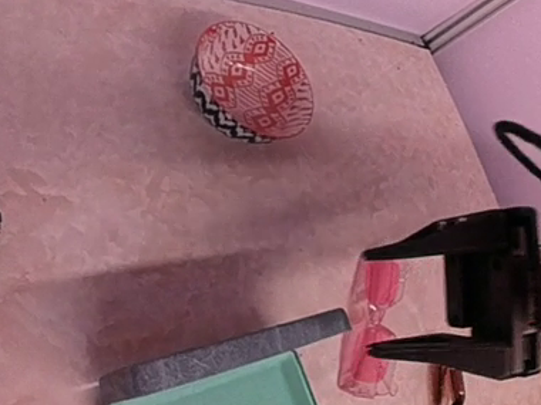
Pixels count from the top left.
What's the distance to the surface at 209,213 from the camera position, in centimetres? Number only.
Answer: 39.8
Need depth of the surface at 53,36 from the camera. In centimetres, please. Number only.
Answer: 37.1
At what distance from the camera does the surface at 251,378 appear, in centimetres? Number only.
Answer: 35.5
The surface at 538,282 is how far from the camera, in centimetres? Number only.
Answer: 21.9
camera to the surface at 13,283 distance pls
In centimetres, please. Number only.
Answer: 28.4
